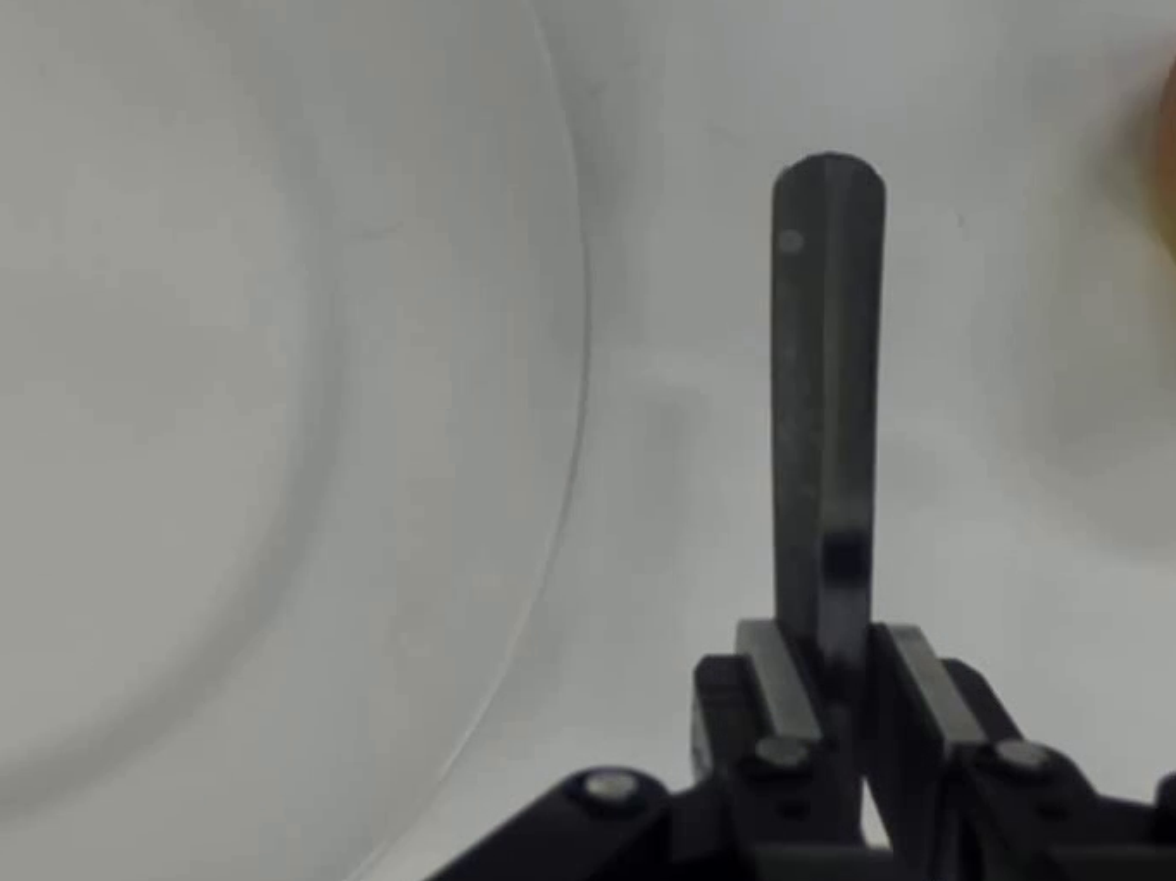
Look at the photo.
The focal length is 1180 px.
Lengthwise, the fork comes in at around 6.9 centimeters.
